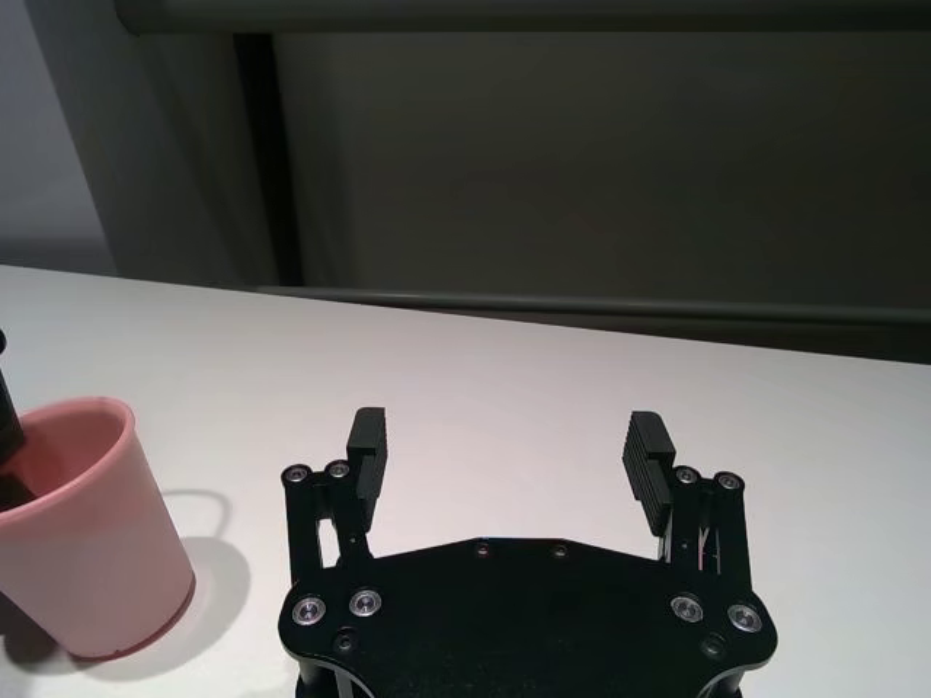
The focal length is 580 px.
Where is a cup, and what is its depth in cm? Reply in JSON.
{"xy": [80, 540], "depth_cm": 18.6}
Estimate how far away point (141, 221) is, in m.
0.66
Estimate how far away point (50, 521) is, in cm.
17.7
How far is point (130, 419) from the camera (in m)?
0.21
